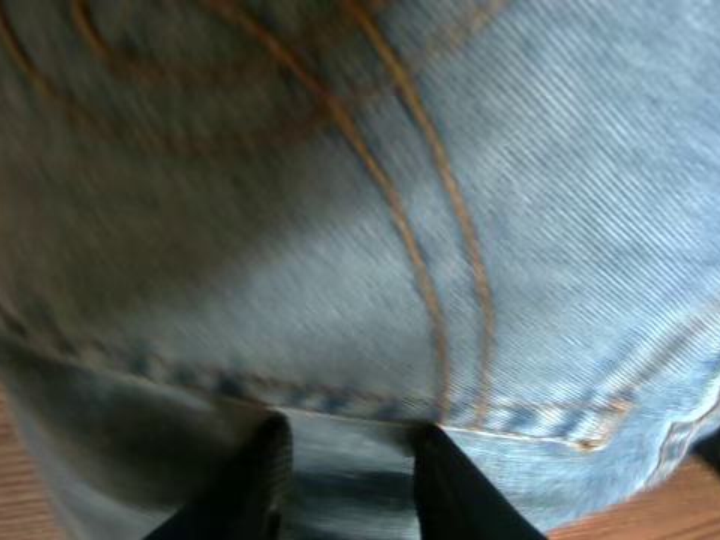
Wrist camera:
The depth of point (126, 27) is 3 inches.
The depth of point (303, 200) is 4 inches.
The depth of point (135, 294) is 4 inches.
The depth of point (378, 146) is 4 inches.
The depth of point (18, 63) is 3 inches.
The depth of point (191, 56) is 4 inches.
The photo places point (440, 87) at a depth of 4 inches.
